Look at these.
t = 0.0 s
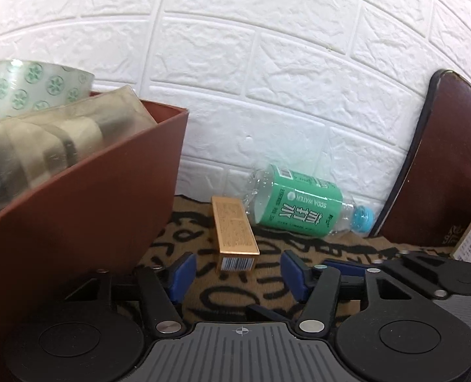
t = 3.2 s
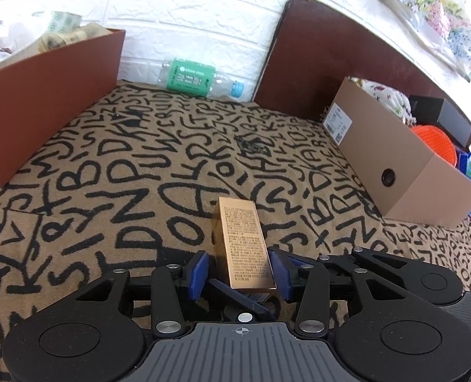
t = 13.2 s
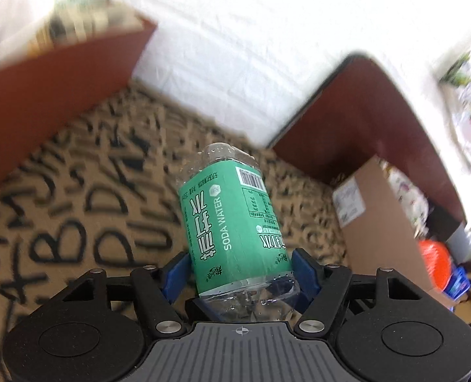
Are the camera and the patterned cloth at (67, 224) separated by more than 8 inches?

No.

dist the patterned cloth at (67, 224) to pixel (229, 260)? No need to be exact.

A straight line from the patterned cloth at (67, 224) to pixel (229, 260) would be 5 inches long.

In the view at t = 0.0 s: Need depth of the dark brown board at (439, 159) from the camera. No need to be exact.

The dark brown board at (439, 159) appears at a camera distance of 9 inches.

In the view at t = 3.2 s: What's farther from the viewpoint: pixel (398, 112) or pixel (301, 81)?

Comparing pixel (301, 81) and pixel (398, 112), the more distant object is pixel (301, 81).

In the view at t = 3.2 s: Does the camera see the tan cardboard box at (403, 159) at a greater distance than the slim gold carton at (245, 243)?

Yes.

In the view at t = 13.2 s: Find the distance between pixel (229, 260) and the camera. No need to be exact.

Seen from the camera, pixel (229, 260) lies at a depth of 4 inches.

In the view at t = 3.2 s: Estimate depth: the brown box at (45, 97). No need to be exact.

The distance from the camera to the brown box at (45, 97) is 7 inches.

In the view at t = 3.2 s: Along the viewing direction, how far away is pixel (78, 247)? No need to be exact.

Pixel (78, 247) appears at a camera distance of 6 inches.

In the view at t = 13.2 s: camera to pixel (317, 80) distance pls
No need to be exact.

The distance between the camera and pixel (317, 80) comes out to 14 inches.

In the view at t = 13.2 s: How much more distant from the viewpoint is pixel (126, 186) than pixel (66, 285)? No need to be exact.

From the camera, pixel (126, 186) is more distant than pixel (66, 285) by 3 inches.

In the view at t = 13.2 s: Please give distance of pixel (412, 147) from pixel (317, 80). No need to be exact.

Pixel (317, 80) lies at a distance from pixel (412, 147) of about 11 inches.

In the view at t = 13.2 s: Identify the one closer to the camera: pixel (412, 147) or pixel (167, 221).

Between pixel (412, 147) and pixel (167, 221), the one that comes first in depth is pixel (167, 221).

